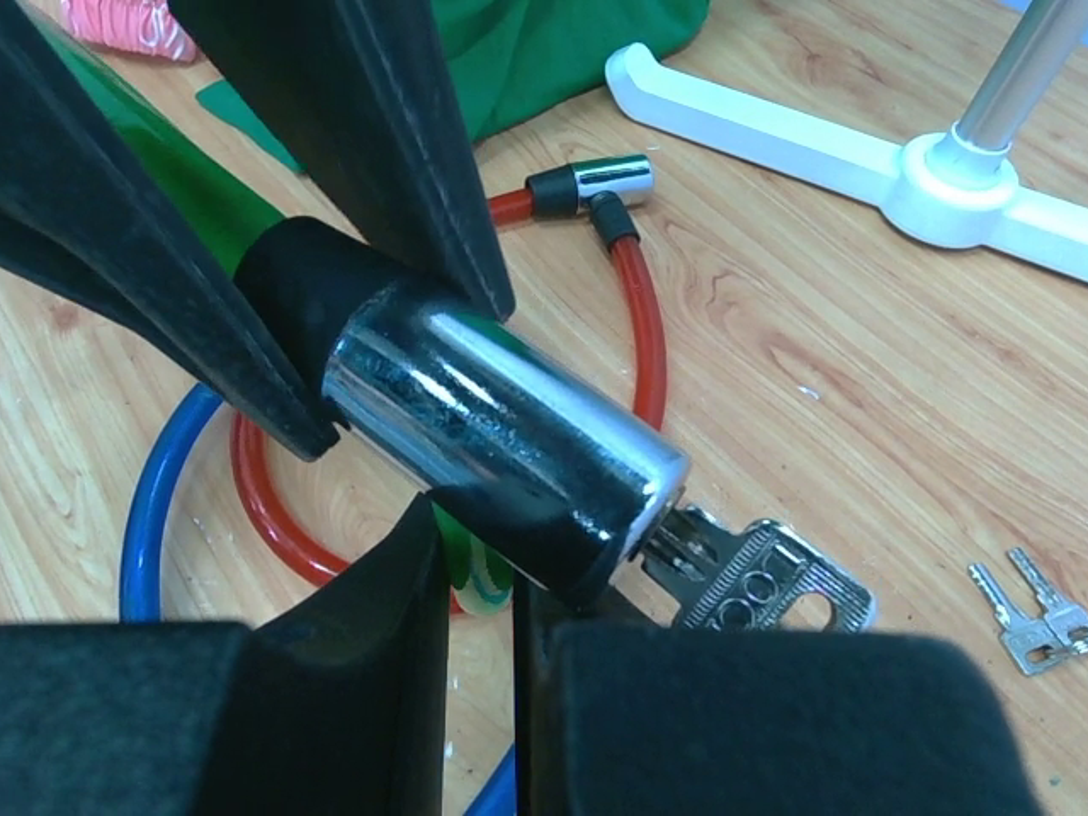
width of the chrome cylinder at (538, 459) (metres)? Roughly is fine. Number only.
0.02
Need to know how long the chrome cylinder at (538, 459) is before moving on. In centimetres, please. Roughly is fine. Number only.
4
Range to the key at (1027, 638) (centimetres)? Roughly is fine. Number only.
26
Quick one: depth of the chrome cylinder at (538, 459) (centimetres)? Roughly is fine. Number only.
8
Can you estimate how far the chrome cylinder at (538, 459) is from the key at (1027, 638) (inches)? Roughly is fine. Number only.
11
